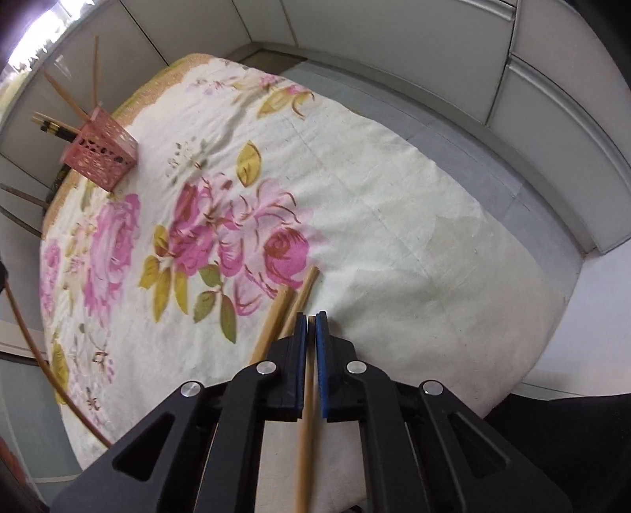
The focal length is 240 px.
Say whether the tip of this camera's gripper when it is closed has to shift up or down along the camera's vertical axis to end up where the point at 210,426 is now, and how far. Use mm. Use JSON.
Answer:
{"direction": "down", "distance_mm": 18}

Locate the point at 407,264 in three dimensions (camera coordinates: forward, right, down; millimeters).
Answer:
(128, 54, 2)

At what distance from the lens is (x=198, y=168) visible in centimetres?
20.1

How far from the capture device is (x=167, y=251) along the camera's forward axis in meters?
0.180

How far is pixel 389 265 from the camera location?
0.131 metres

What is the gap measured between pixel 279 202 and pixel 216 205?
5.5 cm

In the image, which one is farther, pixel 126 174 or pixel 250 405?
pixel 126 174

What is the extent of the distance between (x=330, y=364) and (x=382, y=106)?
0.719m

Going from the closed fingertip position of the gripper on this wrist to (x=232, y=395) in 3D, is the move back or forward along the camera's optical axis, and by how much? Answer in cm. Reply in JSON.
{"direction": "back", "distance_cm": 6.6}

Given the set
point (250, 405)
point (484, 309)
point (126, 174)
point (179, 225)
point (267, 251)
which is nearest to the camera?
point (250, 405)

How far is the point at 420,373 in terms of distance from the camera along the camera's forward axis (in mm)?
110

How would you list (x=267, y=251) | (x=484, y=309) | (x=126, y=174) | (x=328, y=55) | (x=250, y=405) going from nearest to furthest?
(x=250, y=405), (x=484, y=309), (x=267, y=251), (x=126, y=174), (x=328, y=55)

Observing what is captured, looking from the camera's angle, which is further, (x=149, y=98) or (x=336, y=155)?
(x=149, y=98)

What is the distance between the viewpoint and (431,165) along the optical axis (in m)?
0.144

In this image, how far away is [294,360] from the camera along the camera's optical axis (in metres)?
0.087

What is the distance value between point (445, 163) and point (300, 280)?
0.531 metres

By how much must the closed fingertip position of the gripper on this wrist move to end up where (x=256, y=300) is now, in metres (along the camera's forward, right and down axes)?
(0.018, -0.035, -0.012)

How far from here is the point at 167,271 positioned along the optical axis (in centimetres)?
17.4

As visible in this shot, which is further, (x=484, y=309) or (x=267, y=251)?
(x=267, y=251)

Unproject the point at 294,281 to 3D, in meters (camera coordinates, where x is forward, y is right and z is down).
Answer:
(0.144, -0.010, 0.012)

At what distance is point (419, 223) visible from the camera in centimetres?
13.3

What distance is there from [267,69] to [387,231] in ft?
3.472

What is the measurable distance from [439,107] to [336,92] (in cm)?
32.8

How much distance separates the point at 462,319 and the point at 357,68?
0.812m

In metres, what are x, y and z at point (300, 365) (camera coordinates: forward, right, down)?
(0.086, -0.004, 0.039)

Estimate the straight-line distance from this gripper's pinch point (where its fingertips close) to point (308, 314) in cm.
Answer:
0.9

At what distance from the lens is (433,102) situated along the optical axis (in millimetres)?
484
